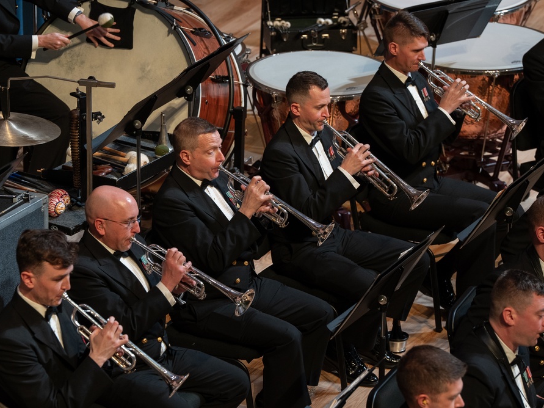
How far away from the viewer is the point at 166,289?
737 centimetres

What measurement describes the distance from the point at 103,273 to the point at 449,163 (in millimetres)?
6332

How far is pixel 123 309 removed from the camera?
730 centimetres

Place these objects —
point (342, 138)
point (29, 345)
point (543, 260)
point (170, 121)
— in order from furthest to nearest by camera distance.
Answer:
point (170, 121)
point (342, 138)
point (543, 260)
point (29, 345)

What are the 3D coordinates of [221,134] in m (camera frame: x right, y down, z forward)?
(-0.34, -0.47, 11.30)

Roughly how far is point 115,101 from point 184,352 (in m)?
4.41

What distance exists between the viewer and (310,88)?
909cm

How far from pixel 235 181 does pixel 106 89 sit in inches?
61.4

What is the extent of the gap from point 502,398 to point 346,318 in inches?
29.0

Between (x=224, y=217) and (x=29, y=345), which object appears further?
(x=224, y=217)

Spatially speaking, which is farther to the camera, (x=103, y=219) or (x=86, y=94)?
(x=86, y=94)

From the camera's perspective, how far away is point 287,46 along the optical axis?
14618 millimetres

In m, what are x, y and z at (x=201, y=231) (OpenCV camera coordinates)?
(-0.34, 0.13, 8.12)

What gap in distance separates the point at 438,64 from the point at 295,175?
135 inches

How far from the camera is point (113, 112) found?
11.8 metres

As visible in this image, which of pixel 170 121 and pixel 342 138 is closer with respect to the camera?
pixel 342 138

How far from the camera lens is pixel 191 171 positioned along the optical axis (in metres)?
8.42

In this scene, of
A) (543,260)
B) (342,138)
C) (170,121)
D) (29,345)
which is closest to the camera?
(29,345)

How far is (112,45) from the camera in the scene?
11505 millimetres

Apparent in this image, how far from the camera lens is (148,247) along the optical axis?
769 cm

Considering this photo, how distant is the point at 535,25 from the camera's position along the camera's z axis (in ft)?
64.7

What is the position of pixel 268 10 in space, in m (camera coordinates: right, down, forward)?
(-0.03, -1.72, 14.95)

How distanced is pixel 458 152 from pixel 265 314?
5.21 meters
